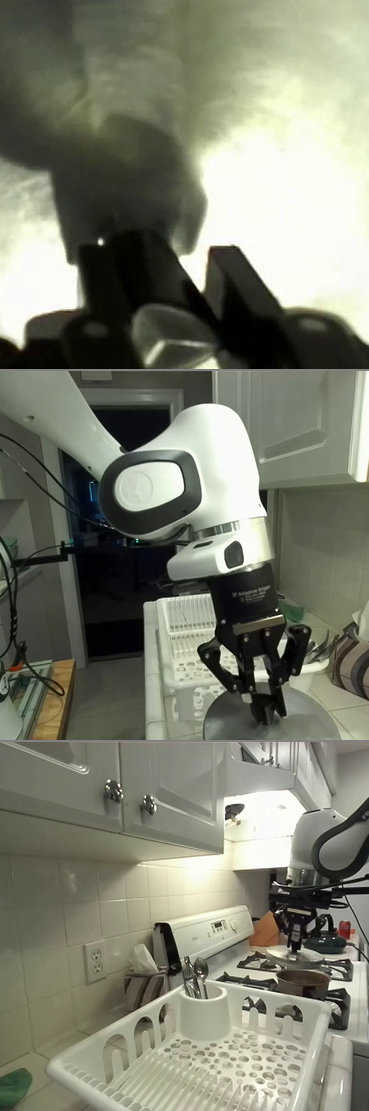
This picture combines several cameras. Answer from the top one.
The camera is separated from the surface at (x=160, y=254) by sixteen centimetres.
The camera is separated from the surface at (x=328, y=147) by seventeen centimetres.
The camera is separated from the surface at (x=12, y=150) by fifteen centimetres.
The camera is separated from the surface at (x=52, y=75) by fifteen centimetres.
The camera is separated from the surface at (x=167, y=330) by fifteen centimetres.
